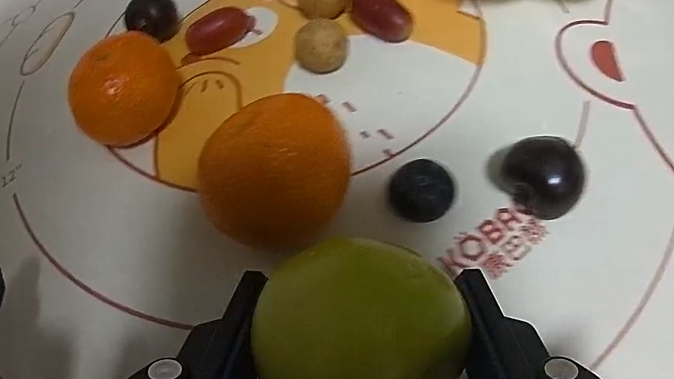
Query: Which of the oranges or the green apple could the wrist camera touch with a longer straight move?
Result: The oranges.
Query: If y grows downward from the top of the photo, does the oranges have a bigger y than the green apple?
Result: No.
